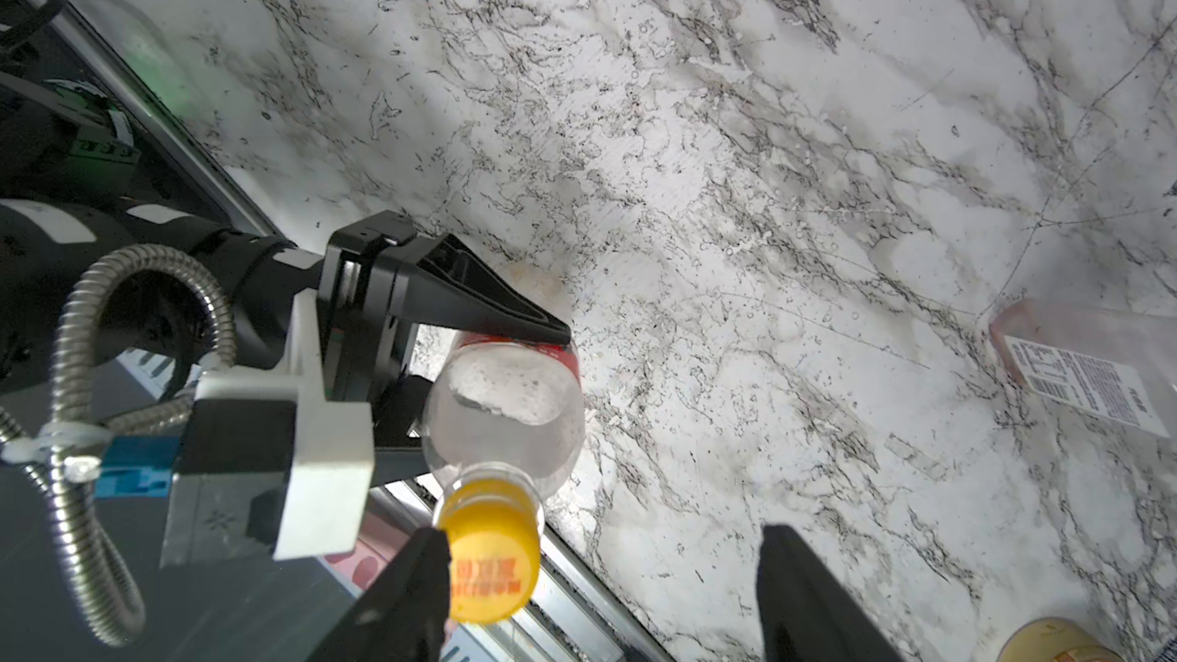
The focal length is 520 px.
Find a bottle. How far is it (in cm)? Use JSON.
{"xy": [509, 389], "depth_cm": 20.4}
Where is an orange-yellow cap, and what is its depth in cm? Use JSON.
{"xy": [489, 514], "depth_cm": 14.1}
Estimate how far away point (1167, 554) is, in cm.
43.7
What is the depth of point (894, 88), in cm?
38.8
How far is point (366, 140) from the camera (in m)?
0.351
